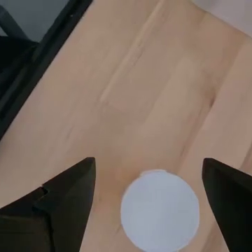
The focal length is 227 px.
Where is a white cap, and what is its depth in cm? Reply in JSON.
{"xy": [160, 209], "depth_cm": 12.6}
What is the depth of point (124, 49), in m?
0.216
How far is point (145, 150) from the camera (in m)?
0.200
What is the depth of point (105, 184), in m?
0.195
